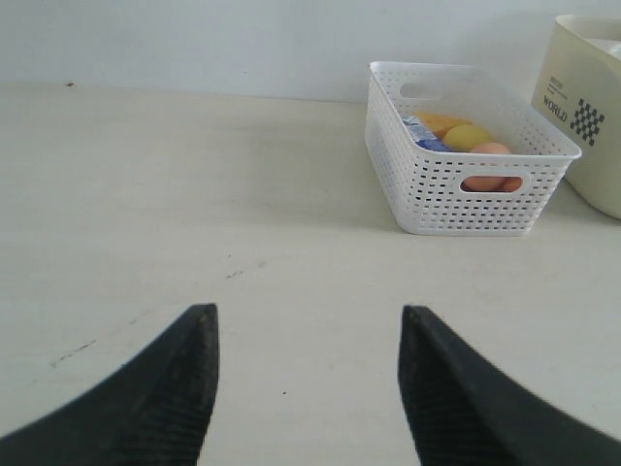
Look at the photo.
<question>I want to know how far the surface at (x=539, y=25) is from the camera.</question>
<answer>24.4 in</answer>
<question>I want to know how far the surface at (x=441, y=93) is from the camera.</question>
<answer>22.6 in</answer>
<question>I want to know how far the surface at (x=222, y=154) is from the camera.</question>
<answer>20.6 in</answer>
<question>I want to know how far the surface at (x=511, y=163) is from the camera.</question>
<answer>15.2 in</answer>
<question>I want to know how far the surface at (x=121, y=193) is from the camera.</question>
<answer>17.7 in</answer>
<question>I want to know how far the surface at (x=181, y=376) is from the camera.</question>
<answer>3.5 in</answer>
